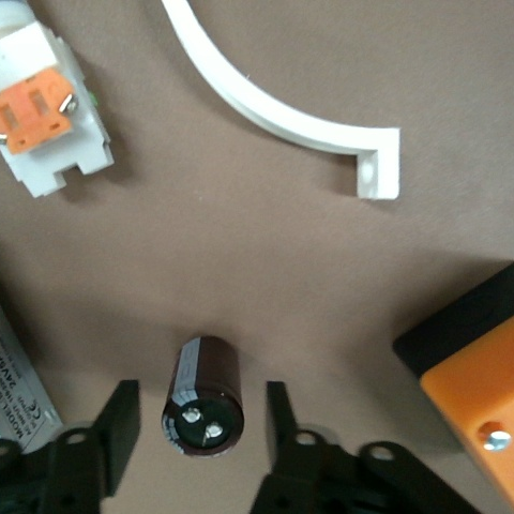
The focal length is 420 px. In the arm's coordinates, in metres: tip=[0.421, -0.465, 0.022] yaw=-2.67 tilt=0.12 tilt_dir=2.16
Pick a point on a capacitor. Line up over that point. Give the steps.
Capacitor: pixel (202, 396)
Where the gripper would land: (201, 418)
Gap right in the image ≈ 0.002 m
Gap up in the image ≈ 0.019 m
Image right, in the arm's axes = (cos(yaw), sin(yaw)) = (cos(-2.67), sin(-2.67)) = (-0.891, -0.454)
Image up, in the arm's axes = (-sin(yaw), cos(yaw)) = (0.454, -0.891)
Move = gap right * image right + gap up * image up = 0.002 * (-0.891, -0.454) + 0.019 * (0.454, -0.891) = (0.007, -0.018) m
New position = tip + move = (0.421, -0.465) + (0.007, -0.018) = (0.428, -0.483) m
Distance to move = sqrt(0.007^2 + (-0.018)^2) = 0.019 m
Lined up before moving (within 0.02 m)? 0.019 < 0.02, so yes
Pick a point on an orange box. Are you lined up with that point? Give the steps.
Orange box: pixel (497, 376)
Where the gripper would land: (201, 418)
Gap right in the image ≈ 0.102 m
Gap up in the image ≈ 0.026 m
Image right, in the arm's axes = (cos(yaw), sin(yaw)) = (cos(-2.67), sin(-2.67)) = (-0.891, -0.454)
Image up, in the arm's axes = (-sin(yaw), cos(yaw)) = (0.454, -0.891)
Move = gap right * image right + gap up * image up = 0.102 * (-0.891, -0.454) + 0.026 * (0.454, -0.891) = (-0.079, -0.069) m
New position = tip + move = (0.421, -0.465) + (-0.079, -0.069) = (0.342, -0.534) m
Distance to move = sqrt((-0.079)^2 + (-0.069)^2) = 0.105 m
Lined up (within 0.02 m)? 0.105 >= 0.02, so no
